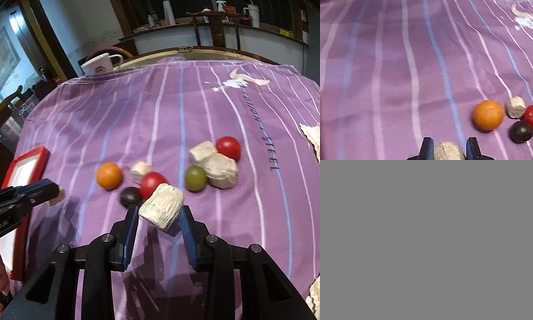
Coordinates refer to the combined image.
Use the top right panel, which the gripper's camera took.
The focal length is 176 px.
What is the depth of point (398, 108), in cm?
19.0
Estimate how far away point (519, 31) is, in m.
0.341
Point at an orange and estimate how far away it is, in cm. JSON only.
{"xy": [487, 114], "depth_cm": 18.3}
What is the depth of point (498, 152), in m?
0.184
